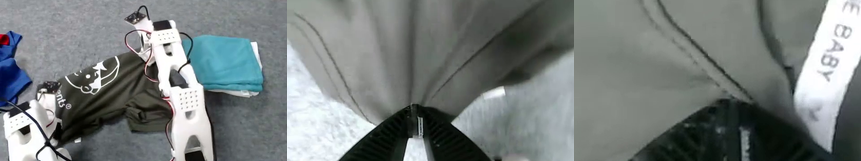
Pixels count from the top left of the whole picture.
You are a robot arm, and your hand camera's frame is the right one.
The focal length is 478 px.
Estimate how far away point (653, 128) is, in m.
0.120
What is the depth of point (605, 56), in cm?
11.2
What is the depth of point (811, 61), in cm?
11.4
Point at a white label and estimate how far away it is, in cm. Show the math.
Location: (835, 61)
Edges: (808, 55), (854, 71)
Span in pixels = sqrt((854 - 808)**2 + (71 - 55)**2) = 49 px
Real span ~ 1.2 cm
Distance = focal length * real span / span in pixels = 478 * 1.2 / 49 = 11.7 cm
